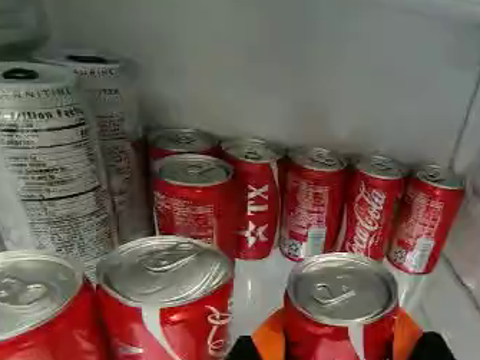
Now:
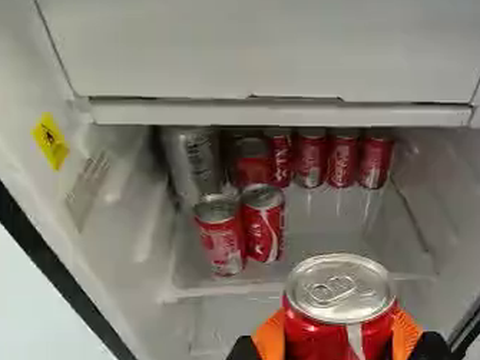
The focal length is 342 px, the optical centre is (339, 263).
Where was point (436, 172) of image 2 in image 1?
out of view
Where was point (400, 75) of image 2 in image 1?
out of view
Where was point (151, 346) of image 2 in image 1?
out of view
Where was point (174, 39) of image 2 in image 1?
out of view
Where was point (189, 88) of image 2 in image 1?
out of view
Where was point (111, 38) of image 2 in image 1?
out of view
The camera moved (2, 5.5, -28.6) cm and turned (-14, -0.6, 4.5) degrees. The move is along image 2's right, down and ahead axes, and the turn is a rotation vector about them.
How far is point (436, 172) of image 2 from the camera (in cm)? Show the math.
In image 1: out of view, so can't triangulate
Estimated depth ≈ 50.4 cm
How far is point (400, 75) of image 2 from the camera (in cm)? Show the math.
In image 1: out of view, so can't triangulate
Estimated depth ≈ 29.1 cm
